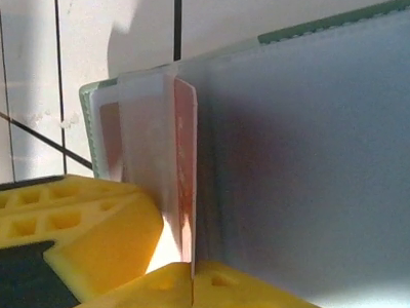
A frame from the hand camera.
Input: left/right distance from the fingertips to the blue-grey leaf @ x=336, y=172
In mm, please.
Output: right by 33
Input: how far is the blue-grey leaf @ x=336, y=172 in front of gripper along the direction its pointing
In mm, please. Number only.
Output: 11
